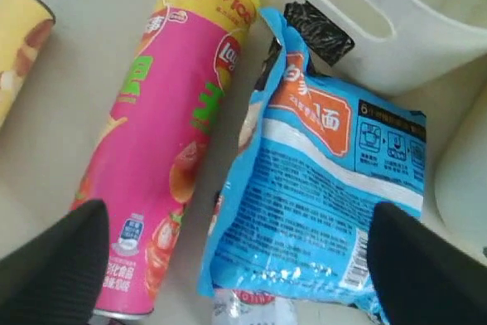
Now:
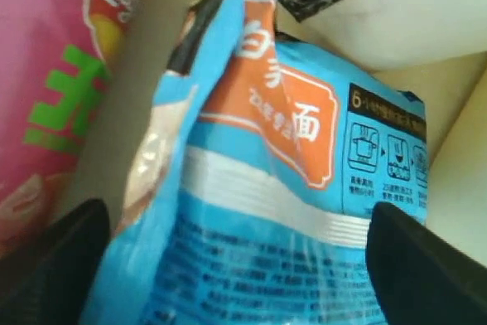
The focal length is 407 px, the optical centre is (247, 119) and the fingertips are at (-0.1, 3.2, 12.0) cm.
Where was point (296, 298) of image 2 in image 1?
[314, 188]
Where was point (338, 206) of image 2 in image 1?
[351, 167]
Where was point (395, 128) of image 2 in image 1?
[394, 128]
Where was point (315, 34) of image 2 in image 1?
[340, 72]
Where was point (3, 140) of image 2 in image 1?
[182, 124]
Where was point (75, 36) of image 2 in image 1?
[210, 78]
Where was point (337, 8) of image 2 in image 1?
[346, 57]
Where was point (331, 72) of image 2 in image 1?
[346, 92]
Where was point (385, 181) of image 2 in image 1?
[386, 159]
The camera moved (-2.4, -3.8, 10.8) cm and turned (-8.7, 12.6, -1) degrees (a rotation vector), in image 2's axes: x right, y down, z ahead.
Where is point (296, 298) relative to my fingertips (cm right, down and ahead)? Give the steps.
Same point in image 1: (314, 188)
Lens distortion: small
With the camera's turn undone = (314, 188) rotated by (8.7, -12.6, 1) degrees = (223, 125)
Disparity in y = 125 − 298 = -173 px
Pixels from centre = 125 − 119 = 6 px
Depth = (focal length × move down − pixels from centre × move ahead) / disparity = (407 × (-3.8) − 6 × 10.8) / (-173) = (-1546.6 − 64.8) / (-173) = -1611.4 / (-173) = 9.3 cm
Right of the camera = (x − centre x) × depth / focal length = (296 − 247) × 9.3 / 407 = 1.1 cm
Down from the camera = (y − centre y) × depth / focal length = (298 − 119) × 9.3 / 407 = 4.1 cm
Offset = (right, down, depth) − fingertips = (1.1, 4.1, 9.3) − (-0.1, 3.2, 12.0) = (1.2, 0.9, -2.7) cm
Between the fingers? maybe
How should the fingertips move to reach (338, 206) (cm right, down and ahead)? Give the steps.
Same point in image 1: (351, 167)
Lens distortion: small
With the camera's turn undone = (351, 167) rotated by (8.7, -12.6, 1) degrees = (259, 105)
Disparity in y = 105 − 206 = -101 px
Pixels from centre = 105 − 119 = -14 px
Depth = (focal length × move down − pixels from centre × move ahead) / disparity = (407 × (-3.8) − (-14) × 10.8) / (-101) = (-1546.6 − (-151.2)) / (-101) = -1395.4 / (-101) = 13.8 cm
Right of the camera = (x − centre x) × depth / focal length = (338 − 247) × 13.8 / 407 = 3.1 cm
Down from the camera = (y − centre y) × depth / focal length = (206 − 119) × 13.8 / 407 = 2.9 cm
Offset = (right, down, depth) − fingertips = (3.1, 2.9, 13.8) − (-0.1, 3.2, 12.0) = (3.2, -0.3, 1.8) cm
Between the fingers? no
